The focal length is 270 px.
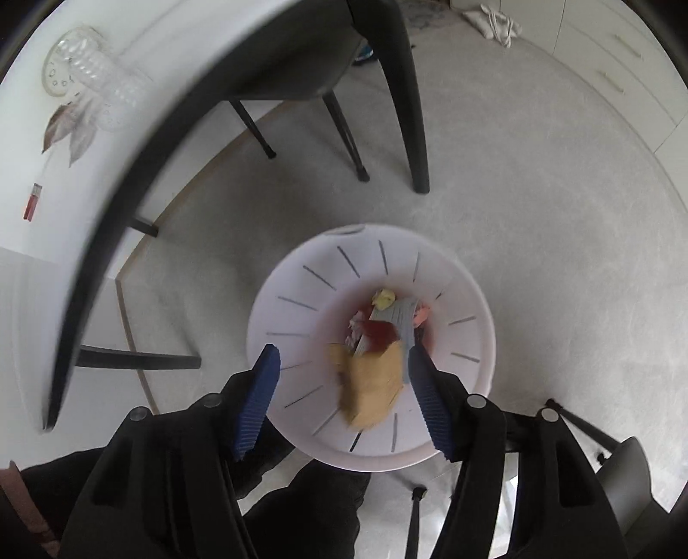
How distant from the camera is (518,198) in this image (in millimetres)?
712

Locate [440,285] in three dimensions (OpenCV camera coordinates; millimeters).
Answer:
(115, 2, 300)

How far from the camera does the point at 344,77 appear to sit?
0.983 metres

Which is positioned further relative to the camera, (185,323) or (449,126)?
(185,323)

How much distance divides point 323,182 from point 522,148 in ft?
2.530

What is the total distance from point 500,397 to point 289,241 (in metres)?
0.846

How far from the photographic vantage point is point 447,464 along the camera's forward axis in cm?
63.6

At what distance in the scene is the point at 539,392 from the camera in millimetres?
598

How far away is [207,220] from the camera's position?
1.025 m

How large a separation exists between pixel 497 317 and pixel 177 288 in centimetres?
122.8

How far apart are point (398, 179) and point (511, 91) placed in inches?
30.04

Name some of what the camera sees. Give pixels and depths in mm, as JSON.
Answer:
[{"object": "white trash basket", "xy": [300, 279], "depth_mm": 308}]

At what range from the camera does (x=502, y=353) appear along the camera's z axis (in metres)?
0.657

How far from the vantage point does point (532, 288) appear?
2.165 ft

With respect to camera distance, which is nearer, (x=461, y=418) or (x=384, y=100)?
(x=461, y=418)

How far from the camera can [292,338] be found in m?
0.343

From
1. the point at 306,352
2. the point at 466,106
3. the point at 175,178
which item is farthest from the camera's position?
the point at 175,178

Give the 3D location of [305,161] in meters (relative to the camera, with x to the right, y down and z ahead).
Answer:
(-0.143, -0.470, 0.936)
